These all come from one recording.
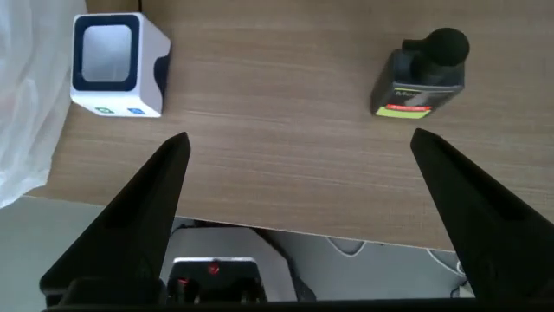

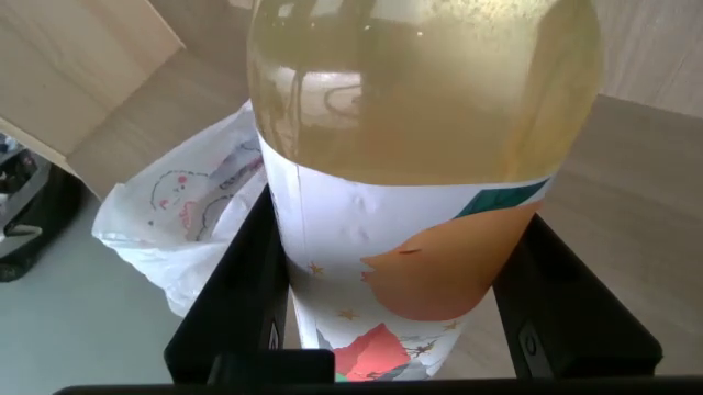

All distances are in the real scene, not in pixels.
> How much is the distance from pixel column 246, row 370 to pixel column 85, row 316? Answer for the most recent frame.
69.3 inches
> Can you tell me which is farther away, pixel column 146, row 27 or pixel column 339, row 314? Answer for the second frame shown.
pixel column 146, row 27
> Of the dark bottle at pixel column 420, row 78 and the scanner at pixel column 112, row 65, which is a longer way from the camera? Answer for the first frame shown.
the scanner
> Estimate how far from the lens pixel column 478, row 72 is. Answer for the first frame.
13.2 inches
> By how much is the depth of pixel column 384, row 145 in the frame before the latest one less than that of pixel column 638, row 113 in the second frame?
2.5 inches
